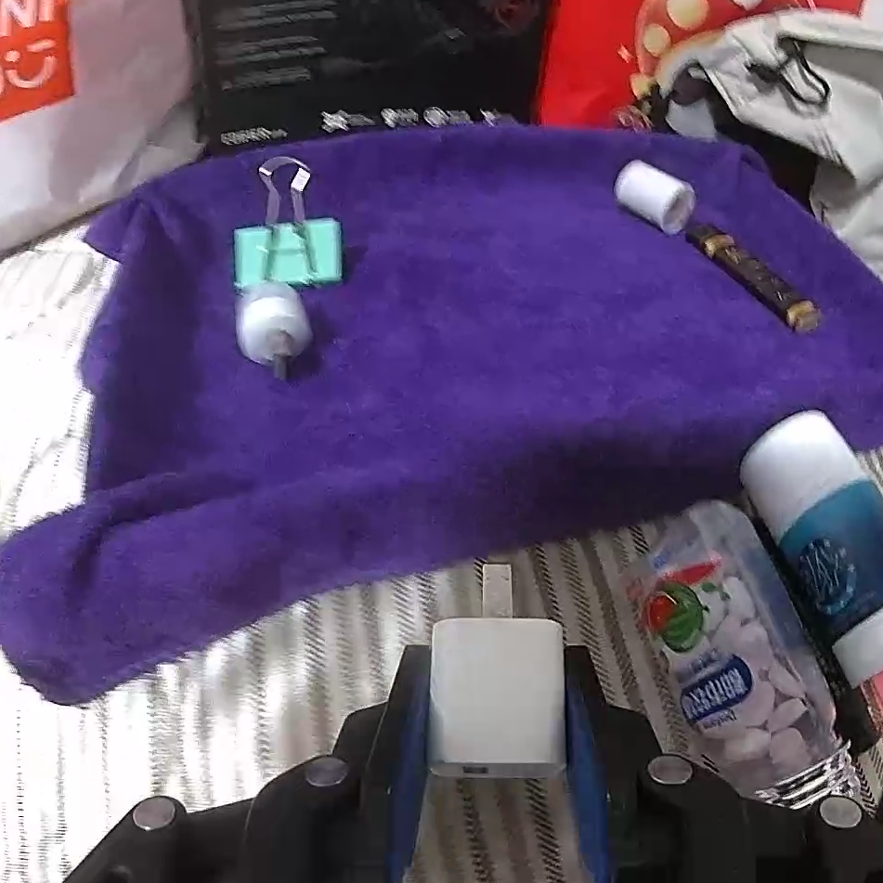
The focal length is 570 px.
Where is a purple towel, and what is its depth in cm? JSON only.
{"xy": [504, 394], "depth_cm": 18.6}
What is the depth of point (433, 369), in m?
0.188
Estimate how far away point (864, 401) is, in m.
0.168
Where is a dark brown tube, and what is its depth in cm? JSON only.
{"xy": [759, 278], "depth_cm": 23.6}
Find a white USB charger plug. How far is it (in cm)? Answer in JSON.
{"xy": [497, 695], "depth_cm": 10.2}
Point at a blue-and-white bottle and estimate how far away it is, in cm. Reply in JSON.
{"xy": [843, 547], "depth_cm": 13.0}
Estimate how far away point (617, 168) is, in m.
0.270
